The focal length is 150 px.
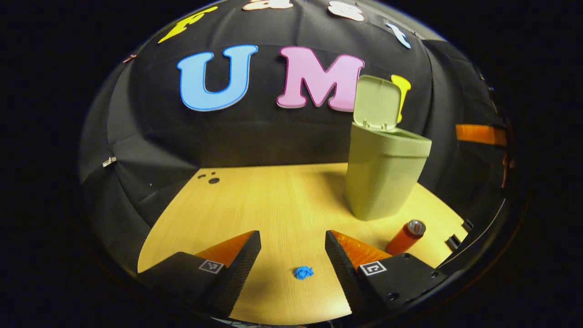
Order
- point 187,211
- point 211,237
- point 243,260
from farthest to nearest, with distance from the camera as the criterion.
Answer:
1. point 187,211
2. point 211,237
3. point 243,260

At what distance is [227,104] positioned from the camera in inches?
17.98

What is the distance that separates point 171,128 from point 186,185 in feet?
0.990

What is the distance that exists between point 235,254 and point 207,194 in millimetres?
494

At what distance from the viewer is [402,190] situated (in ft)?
1.041

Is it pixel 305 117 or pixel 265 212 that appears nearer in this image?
pixel 265 212

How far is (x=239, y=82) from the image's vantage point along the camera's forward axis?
0.411 metres

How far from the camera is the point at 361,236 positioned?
320 mm

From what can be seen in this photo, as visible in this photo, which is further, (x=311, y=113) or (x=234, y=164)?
(x=234, y=164)

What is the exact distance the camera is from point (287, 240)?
0.324m

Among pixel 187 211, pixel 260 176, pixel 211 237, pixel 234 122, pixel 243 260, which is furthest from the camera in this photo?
pixel 260 176

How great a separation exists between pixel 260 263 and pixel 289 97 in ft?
1.935

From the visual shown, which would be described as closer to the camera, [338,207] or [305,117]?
[338,207]

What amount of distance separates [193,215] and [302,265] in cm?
36.8

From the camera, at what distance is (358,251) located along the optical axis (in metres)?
0.090

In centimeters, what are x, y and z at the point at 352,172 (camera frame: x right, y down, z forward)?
(19.0, 1.5, 43.4)

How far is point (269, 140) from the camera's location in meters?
0.603

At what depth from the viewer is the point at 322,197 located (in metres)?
0.491

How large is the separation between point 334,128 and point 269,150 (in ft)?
1.008

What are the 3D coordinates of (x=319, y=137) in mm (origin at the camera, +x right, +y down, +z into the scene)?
(119, -154, 611)

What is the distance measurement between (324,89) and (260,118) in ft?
0.913

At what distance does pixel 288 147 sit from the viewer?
2.076ft

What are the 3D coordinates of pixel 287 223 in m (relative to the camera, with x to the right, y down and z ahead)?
(-0.015, 0.174, 0.380)
